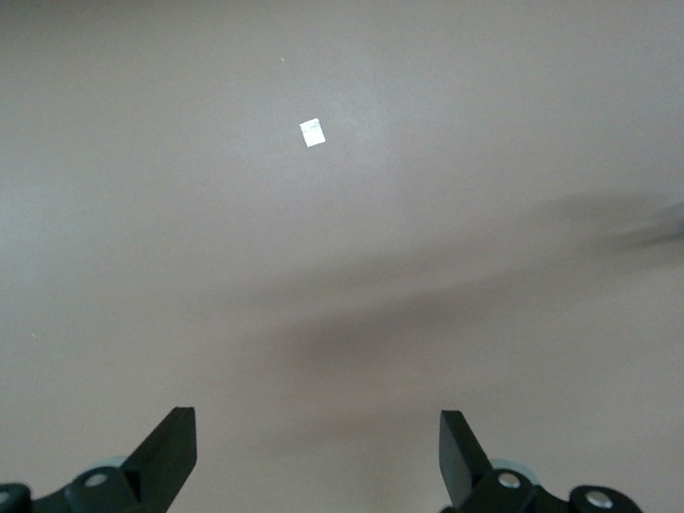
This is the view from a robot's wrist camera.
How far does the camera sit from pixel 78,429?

0.598 meters or so.

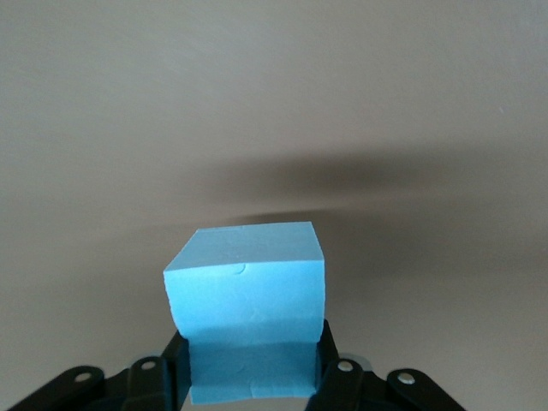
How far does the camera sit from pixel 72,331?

0.264 meters or so.

